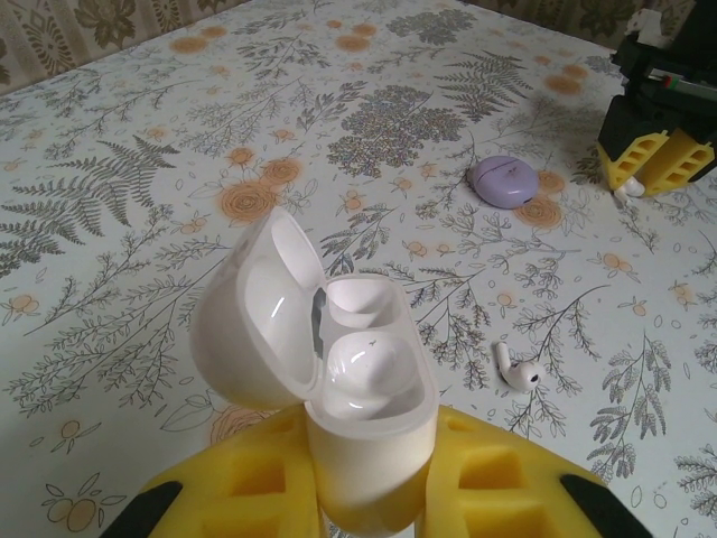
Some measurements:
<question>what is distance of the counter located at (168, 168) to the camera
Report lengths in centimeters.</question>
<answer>About 34.3 centimeters</answer>
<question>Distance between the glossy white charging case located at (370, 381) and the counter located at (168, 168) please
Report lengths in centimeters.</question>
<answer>About 32.5 centimeters</answer>
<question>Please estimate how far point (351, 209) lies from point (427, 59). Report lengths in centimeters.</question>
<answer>About 26.1 centimeters</answer>
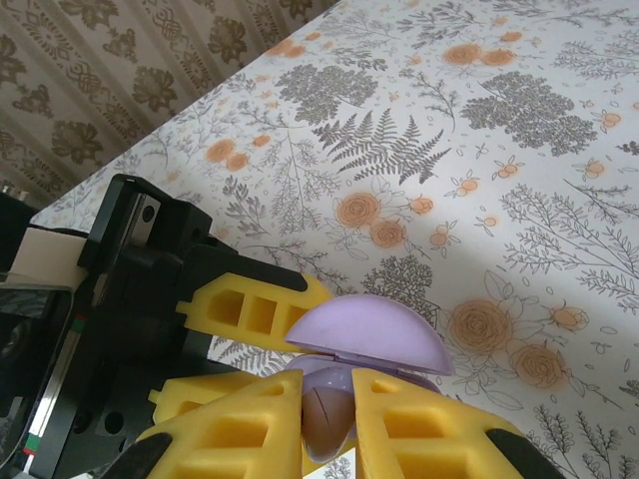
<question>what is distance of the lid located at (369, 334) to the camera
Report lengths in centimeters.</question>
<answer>About 9.9 centimeters</answer>
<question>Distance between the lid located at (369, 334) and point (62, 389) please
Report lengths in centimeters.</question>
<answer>About 9.2 centimeters</answer>
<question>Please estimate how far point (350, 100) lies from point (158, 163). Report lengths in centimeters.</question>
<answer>About 26.2 centimeters</answer>
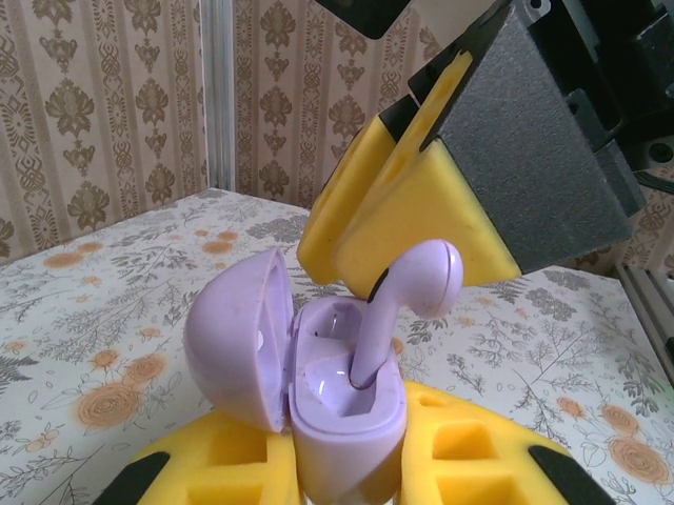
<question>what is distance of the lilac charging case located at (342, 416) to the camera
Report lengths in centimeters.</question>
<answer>About 7.3 centimeters</answer>
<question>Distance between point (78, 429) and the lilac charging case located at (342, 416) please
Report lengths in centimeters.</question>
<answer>About 29.6 centimeters</answer>
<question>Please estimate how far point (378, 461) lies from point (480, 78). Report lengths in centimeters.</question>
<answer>About 7.5 centimeters</answer>
